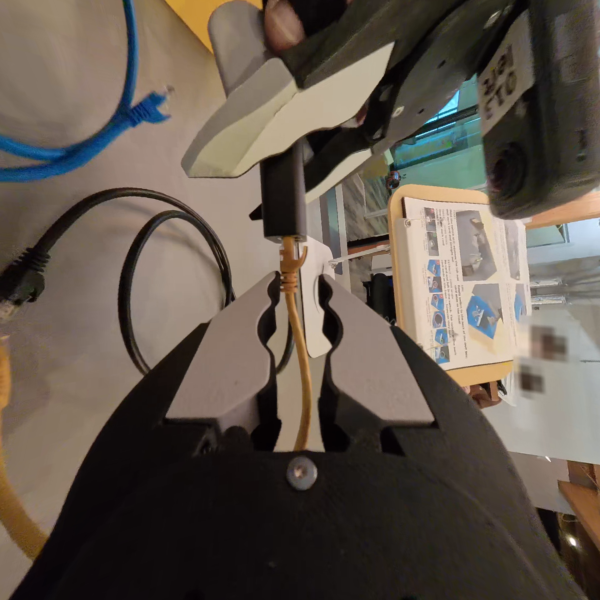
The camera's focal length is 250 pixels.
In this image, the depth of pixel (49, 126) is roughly 15.7 centimetres.
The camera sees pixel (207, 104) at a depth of 28.1 centimetres.
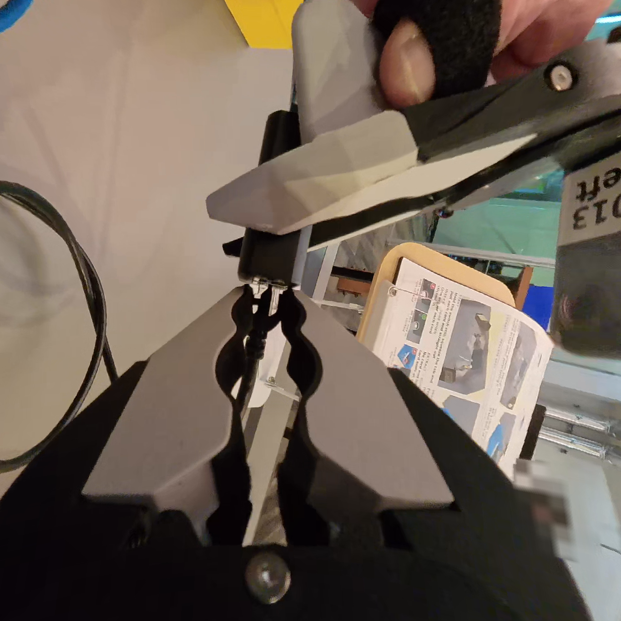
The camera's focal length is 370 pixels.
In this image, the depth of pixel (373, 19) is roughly 10.9 centimetres.
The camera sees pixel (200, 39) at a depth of 32.2 centimetres.
